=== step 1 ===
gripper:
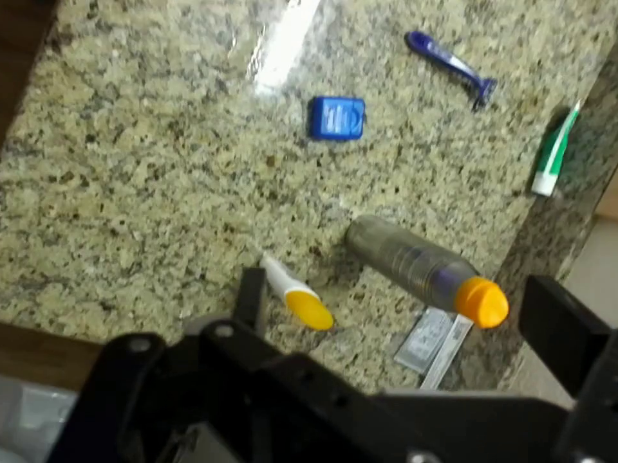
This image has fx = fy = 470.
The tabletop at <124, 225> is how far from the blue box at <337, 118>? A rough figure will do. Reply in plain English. The distance is about 9 in.
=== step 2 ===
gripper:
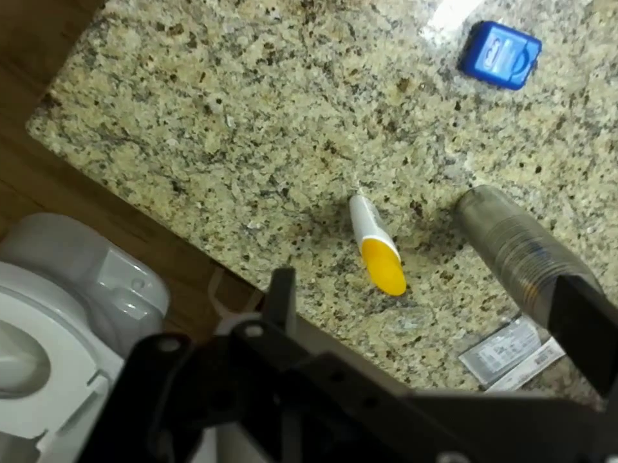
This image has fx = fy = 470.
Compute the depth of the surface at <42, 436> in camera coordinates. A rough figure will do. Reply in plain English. It's 45 in away.
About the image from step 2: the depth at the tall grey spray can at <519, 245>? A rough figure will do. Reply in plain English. The camera is 13 in from the tall grey spray can at <519, 245>.
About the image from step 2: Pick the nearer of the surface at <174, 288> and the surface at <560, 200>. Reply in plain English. It looks like the surface at <560, 200> is nearer.
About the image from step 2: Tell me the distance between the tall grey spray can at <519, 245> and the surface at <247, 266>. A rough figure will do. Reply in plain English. approx 9 in
